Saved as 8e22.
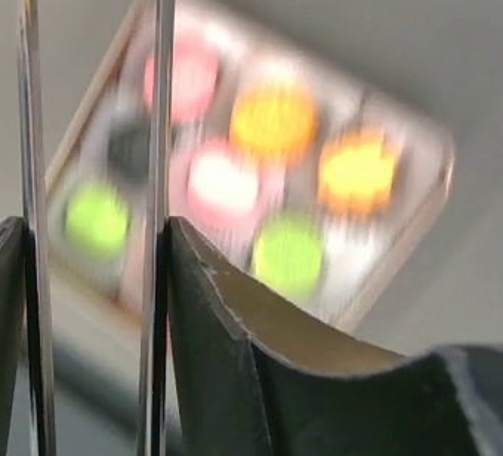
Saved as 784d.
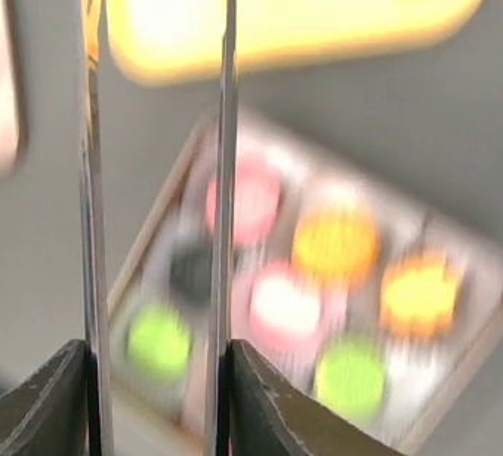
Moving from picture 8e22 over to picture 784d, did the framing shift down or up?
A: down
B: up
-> B: up
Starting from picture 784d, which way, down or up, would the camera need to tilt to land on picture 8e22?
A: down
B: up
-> A: down
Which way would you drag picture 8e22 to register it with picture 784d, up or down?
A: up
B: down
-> B: down
